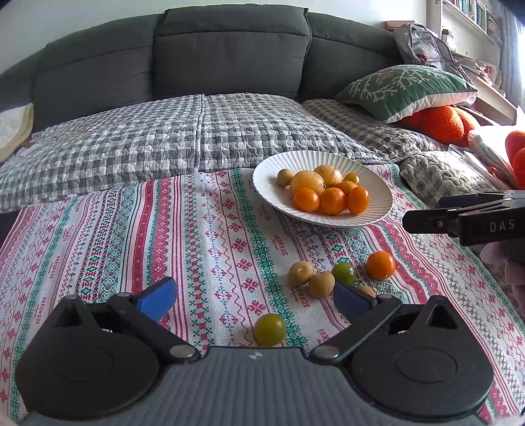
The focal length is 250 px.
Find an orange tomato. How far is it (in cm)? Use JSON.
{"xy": [305, 199], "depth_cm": 30.9}
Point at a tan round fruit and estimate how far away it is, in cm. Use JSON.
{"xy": [321, 284], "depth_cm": 23.1}
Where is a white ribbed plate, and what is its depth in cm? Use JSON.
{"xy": [294, 160], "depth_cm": 41.0}
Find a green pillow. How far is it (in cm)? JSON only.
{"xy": [396, 92], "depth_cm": 48.2}
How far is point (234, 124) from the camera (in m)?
0.475
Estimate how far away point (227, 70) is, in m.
0.736
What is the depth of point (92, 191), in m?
0.371
